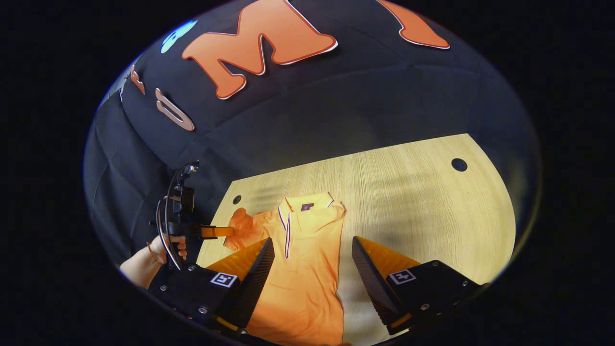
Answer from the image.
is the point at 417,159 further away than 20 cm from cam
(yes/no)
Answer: yes
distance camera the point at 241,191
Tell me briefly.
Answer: Roughly 65.1 cm from the viewpoint.
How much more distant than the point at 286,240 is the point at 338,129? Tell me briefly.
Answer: 6.0 cm, approximately.
